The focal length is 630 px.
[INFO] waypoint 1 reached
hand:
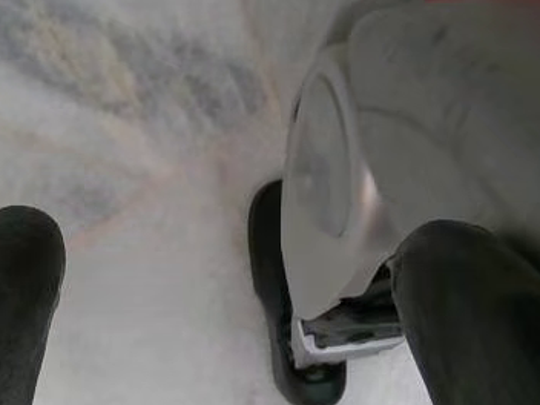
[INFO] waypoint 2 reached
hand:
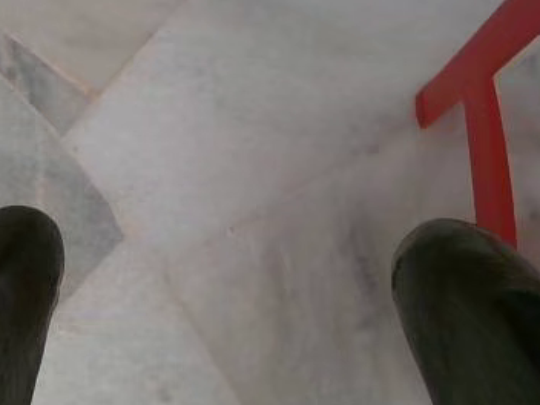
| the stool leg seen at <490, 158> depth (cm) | 51.2 |
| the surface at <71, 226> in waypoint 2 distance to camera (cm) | 61.2 |
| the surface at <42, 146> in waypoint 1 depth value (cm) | 52.3 |
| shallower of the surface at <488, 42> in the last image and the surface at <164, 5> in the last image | surface at <488, 42> in the last image |
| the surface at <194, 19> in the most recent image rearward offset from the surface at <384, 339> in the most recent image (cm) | 10.9 |
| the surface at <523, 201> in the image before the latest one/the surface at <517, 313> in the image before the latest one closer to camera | surface at <517, 313> in the image before the latest one |
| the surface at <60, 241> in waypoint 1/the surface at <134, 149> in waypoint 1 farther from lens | surface at <134, 149> in waypoint 1 |
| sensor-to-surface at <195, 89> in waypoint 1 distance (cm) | 53.8 |
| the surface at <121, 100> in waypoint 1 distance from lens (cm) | 53.0 |
